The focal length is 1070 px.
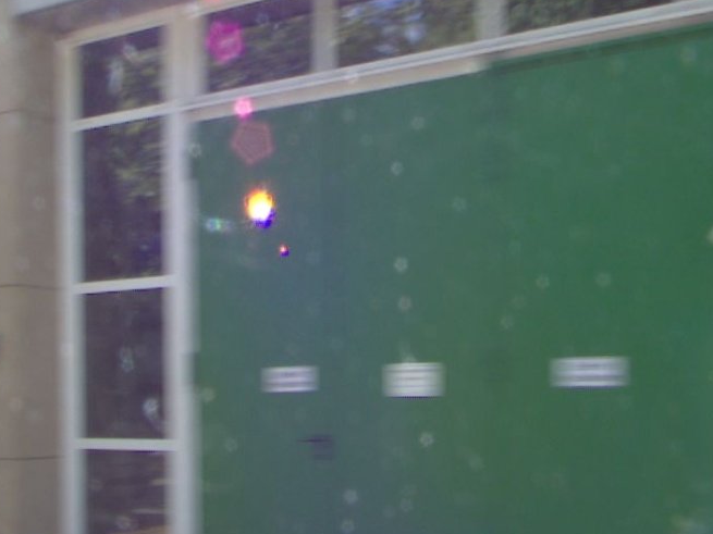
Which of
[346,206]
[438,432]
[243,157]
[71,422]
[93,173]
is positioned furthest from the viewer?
[93,173]

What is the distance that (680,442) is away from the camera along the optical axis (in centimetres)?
588

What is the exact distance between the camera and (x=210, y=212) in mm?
7586

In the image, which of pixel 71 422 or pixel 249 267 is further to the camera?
pixel 71 422

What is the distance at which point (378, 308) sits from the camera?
22.6ft

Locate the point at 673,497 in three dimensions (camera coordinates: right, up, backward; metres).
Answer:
(1.75, -1.22, -5.87)

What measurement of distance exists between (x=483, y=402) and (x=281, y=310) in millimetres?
1595

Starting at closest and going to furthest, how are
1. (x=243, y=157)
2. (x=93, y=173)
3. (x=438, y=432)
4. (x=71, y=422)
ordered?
1. (x=438, y=432)
2. (x=243, y=157)
3. (x=71, y=422)
4. (x=93, y=173)

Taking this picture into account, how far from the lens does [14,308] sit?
779cm

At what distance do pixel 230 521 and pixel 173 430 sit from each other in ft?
4.67

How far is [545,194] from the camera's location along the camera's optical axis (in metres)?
6.40

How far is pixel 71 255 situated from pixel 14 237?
50 cm

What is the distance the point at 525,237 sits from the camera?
6.43 meters

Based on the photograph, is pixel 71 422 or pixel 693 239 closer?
pixel 693 239

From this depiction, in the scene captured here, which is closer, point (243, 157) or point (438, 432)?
point (438, 432)

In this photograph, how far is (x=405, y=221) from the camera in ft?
22.4

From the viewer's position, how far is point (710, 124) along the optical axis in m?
6.01

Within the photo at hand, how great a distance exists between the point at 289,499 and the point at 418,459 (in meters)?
1.02

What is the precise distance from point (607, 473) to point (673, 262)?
1188mm

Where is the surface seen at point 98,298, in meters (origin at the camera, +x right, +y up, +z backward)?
(-2.06, -0.24, -8.48)

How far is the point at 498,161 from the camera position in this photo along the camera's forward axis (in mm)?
6531

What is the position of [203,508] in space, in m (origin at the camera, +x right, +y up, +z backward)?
(-1.09, -1.65, -7.43)

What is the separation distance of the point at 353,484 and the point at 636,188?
2.47m
